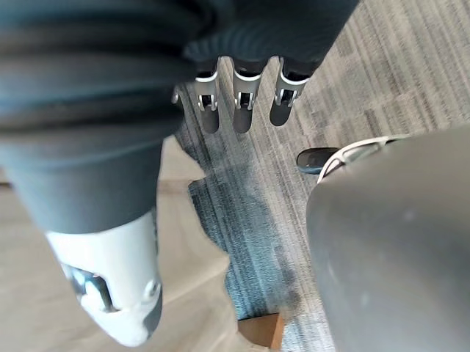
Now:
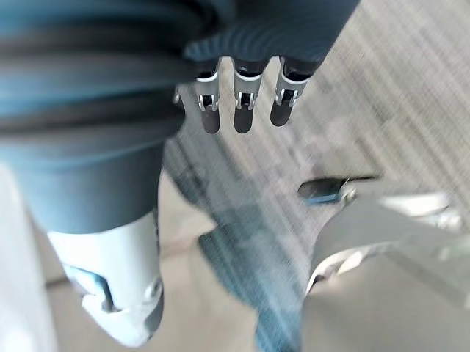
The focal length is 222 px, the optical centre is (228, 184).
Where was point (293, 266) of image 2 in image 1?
[279, 230]
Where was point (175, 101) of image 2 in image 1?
on the gripper
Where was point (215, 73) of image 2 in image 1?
on the gripper
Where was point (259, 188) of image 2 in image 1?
[260, 151]
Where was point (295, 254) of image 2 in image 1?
[283, 219]
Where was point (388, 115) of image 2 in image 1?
[403, 91]
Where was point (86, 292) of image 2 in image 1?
on the gripper
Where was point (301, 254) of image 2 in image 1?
[289, 220]
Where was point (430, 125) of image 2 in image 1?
[445, 107]
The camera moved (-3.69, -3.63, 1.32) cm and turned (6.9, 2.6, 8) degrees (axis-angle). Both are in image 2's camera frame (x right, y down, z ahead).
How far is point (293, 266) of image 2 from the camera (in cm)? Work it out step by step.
Match in image 1: (279, 230)
Lens distortion: small
Without the rotation = (279, 230) rotated by (-6.9, -2.6, -8) degrees = (278, 251)
Parallax in x = 278 - 293 = -15 px
Pixels from centre = 278 - 228 = 50 px
Depth = (focal length × move right - pixels from centre × move ahead) / parallax = (222 × (-3.69) - 50 × 1.32) / (-15) = (-819.18 - 66) / (-15) = -885.18 / (-15) = 59.0 cm
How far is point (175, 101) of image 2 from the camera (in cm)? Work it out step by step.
Match in image 1: it moves with the camera, so can't triangulate
Estimated depth ≈ 6.0 cm
